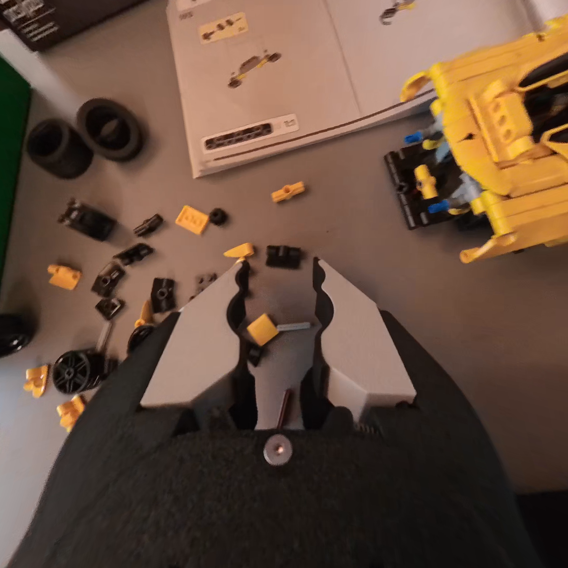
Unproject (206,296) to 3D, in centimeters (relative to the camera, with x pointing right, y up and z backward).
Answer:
(-3.3, -0.5, -10.1)

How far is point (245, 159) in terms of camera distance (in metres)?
0.19

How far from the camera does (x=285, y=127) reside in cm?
18.9

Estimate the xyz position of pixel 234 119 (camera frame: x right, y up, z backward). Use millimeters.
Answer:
(-41, 135, -195)

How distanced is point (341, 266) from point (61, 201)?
25.1 cm

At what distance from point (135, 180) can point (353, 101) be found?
0.624 ft

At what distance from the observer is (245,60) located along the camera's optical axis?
0.672ft

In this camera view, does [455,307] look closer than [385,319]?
No

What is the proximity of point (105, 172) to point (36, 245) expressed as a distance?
8.7cm

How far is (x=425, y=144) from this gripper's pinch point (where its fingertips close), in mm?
121

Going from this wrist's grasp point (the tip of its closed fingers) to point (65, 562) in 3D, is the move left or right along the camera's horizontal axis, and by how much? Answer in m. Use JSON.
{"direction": "left", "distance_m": 0.034}

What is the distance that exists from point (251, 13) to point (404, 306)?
283 mm

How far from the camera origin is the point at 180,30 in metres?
0.22

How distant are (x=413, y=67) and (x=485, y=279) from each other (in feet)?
0.54

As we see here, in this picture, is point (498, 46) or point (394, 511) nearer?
point (394, 511)

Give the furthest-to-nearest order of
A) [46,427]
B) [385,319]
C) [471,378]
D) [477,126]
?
[46,427] > [471,378] > [477,126] > [385,319]

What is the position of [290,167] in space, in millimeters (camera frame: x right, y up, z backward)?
(5, 92, -188)

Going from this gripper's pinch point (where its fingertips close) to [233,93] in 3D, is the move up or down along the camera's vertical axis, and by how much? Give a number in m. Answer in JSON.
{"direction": "up", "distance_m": 0.145}

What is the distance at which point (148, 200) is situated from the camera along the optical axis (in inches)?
7.92

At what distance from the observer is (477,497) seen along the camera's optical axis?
0.153ft

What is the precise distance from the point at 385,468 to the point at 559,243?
0.596ft

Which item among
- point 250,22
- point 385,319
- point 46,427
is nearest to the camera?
point 385,319

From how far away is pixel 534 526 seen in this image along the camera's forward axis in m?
0.12

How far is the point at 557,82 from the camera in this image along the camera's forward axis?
11.5cm

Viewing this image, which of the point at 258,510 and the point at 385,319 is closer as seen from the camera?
the point at 258,510

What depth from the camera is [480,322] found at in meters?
0.15

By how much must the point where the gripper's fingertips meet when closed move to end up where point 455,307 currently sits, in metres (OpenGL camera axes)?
(0.111, -0.030, -0.002)
